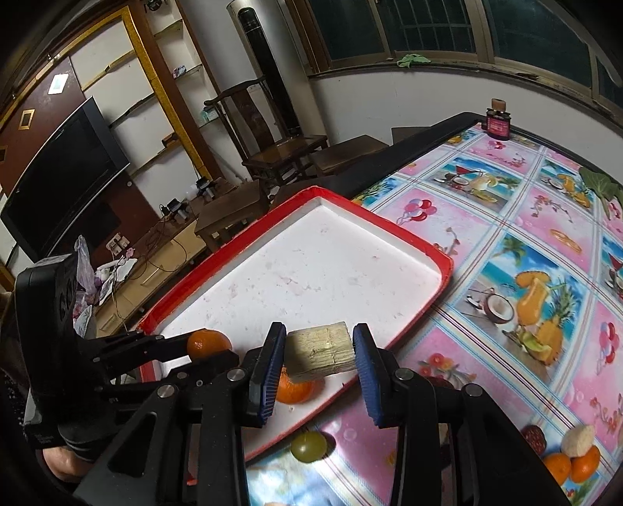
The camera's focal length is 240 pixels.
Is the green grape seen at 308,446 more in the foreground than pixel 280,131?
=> Yes.
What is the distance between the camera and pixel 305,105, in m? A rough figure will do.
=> Roughly 1.56 metres.
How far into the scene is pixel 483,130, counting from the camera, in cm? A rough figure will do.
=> Roughly 39 centimetres.
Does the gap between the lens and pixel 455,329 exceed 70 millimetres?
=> Yes.
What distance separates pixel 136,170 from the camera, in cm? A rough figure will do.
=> Roughly 135 centimetres.
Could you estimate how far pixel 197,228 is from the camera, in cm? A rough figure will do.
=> Roughly 106 centimetres.
